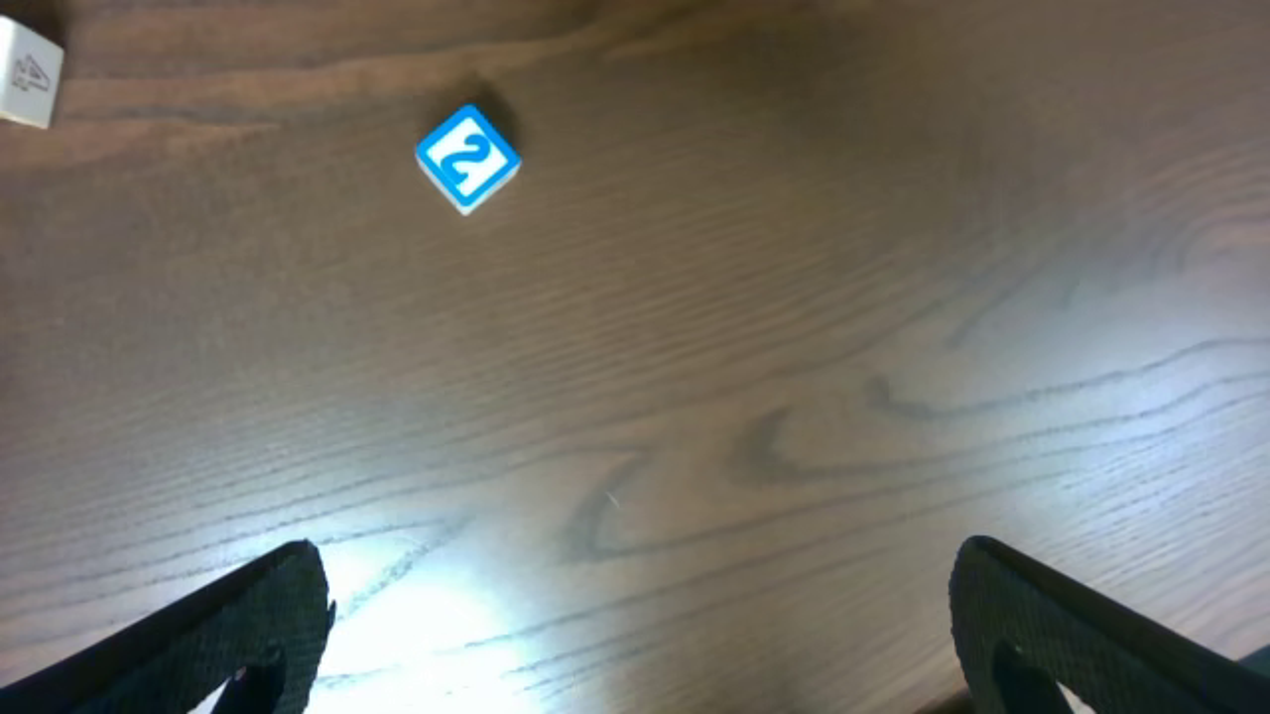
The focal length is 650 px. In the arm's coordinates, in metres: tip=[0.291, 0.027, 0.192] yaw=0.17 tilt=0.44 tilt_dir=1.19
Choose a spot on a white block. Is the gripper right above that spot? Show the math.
White block: pixel (42, 72)
Going straight down, the gripper lands at: (521, 406)
Error right in the picture ≈ -0.172 m
Error up in the picture ≈ 0.127 m
Picture right, in the arm's axes = (cos(yaw), sin(yaw)) = (cos(0.17), sin(0.17)) = (0.986, 0.169)
Picture up, in the arm's axes = (-sin(yaw), cos(yaw)) = (-0.169, 0.986)
Move = error right × picture right + error up × picture up = -0.172 × (0.986, 0.169) + 0.127 × (-0.169, 0.986) = (-0.191, 0.096) m
New position = tip + move = (0.291, 0.027) + (-0.191, 0.096) = (0.100, 0.123) m
Distance to move = √((-0.191)² + 0.096²) = 0.214 m
Lined up (within 0.02 m)? 0.214 ≥ 0.02, so no
